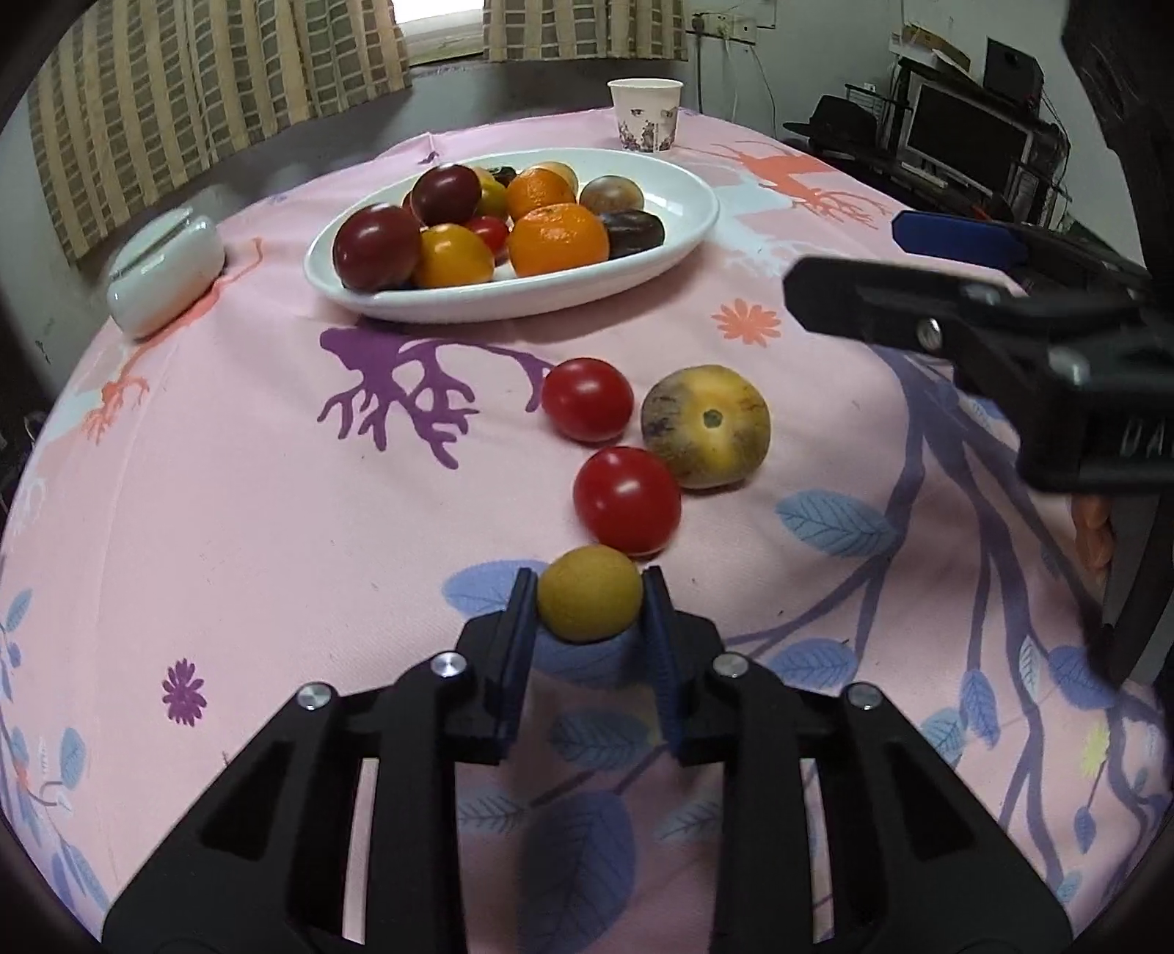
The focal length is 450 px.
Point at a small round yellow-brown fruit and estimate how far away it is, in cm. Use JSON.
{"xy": [593, 591], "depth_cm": 10.6}
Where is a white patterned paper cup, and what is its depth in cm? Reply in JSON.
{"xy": [646, 104], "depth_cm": 31.4}
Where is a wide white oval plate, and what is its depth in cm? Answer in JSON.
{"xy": [679, 197], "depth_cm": 25.7}
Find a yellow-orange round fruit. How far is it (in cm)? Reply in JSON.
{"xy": [564, 236], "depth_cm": 17.9}
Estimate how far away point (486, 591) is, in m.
0.13
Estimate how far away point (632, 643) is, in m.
0.12
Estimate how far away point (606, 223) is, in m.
0.21
